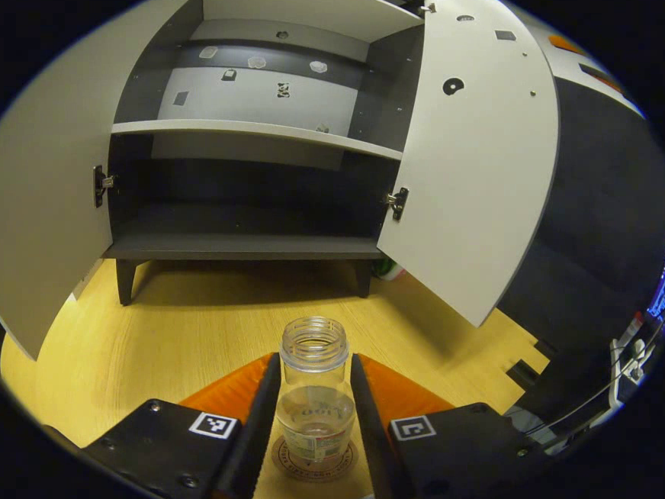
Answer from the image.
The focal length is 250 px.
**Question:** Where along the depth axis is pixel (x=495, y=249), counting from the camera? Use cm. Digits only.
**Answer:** 24.1

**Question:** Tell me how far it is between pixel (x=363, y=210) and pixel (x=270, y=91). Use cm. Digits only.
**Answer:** 39.8

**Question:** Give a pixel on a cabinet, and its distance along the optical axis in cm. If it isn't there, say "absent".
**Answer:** (x=245, y=167), 51.9 centimetres

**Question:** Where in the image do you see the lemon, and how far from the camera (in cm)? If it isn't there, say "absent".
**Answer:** absent

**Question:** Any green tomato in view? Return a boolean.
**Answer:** false

